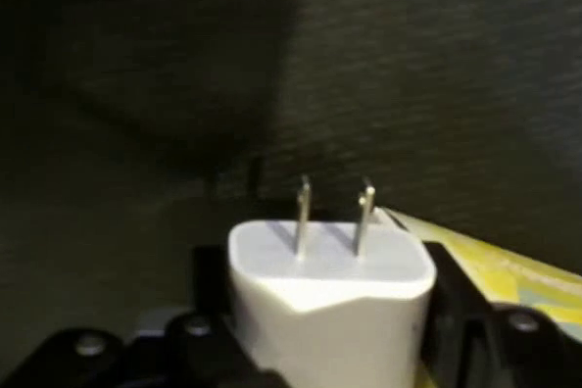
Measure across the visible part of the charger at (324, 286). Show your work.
Real span ≈ 4.9 cm
Edges: (267, 220), (412, 386)
Span in pixels = √((412 − 267)² + (386 − 220)²) = 220 px
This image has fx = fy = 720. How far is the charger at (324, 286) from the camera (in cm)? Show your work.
Depth = focal length × real span ÷ span in pixels = 720 × 4.9 ÷ 220 = 16.0 cm
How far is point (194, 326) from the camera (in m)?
0.125
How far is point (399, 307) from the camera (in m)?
0.152
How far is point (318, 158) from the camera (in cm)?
20.7
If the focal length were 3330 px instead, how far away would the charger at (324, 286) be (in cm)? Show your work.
Depth = focal length × real span ÷ span in pixels = 3330 × 4.9 ÷ 220 = 74.2 cm
